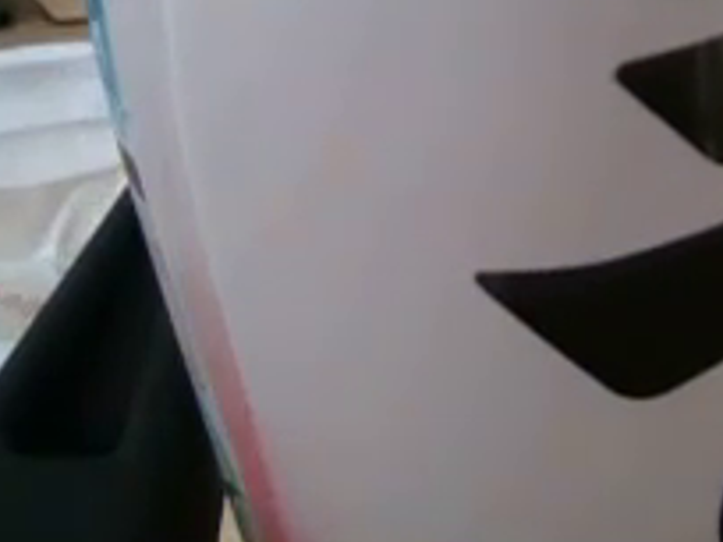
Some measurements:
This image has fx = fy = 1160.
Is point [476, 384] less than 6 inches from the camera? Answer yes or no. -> yes
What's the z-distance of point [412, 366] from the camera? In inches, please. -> 2.6 inches
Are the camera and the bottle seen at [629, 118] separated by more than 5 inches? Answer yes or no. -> no
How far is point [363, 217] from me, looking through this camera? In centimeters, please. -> 6.3 centimeters
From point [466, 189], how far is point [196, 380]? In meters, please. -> 0.028 meters
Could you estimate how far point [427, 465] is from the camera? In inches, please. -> 2.8 inches
